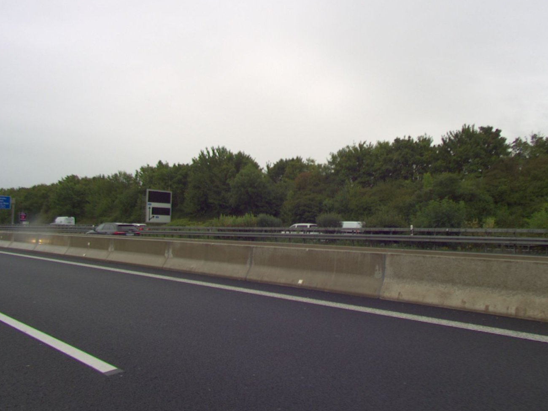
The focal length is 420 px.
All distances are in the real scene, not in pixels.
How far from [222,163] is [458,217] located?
177 feet

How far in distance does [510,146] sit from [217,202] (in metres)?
45.2

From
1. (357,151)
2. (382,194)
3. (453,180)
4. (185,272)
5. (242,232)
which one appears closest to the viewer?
(185,272)

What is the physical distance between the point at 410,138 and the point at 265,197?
21.4 m

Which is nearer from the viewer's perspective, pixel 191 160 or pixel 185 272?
pixel 185 272

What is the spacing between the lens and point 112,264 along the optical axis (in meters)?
13.9

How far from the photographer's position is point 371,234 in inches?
1011

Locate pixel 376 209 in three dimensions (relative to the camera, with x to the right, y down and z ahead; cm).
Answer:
(1211, 43, 4930)

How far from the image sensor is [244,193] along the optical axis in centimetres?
6117

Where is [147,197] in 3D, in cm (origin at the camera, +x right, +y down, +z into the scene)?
(-2187, -140, 7398)

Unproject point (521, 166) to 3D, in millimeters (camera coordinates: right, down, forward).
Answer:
(26652, -4057, 44459)

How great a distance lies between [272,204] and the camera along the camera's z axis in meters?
61.5

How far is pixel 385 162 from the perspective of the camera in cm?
5454

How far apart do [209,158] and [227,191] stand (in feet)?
25.5

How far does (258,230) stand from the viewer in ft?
105

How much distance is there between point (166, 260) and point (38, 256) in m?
8.30

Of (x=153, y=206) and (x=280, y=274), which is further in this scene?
(x=153, y=206)

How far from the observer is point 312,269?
873 centimetres

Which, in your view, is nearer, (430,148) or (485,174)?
(485,174)

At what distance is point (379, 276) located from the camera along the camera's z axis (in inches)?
299

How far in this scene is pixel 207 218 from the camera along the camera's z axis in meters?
73.0

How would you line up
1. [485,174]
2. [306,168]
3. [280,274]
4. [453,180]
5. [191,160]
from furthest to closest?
[191,160] → [306,168] → [485,174] → [453,180] → [280,274]

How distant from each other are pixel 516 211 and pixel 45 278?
40.9 meters
